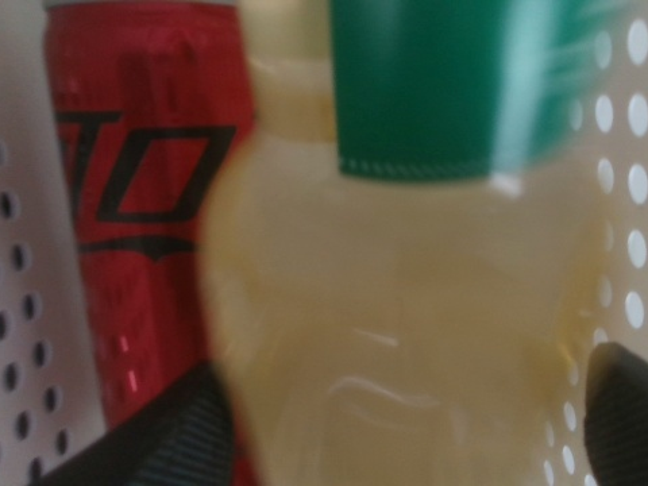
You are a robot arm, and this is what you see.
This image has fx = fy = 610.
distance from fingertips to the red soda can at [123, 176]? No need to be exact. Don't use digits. eighty-two millimetres
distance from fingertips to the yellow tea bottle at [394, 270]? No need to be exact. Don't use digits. sixty-two millimetres
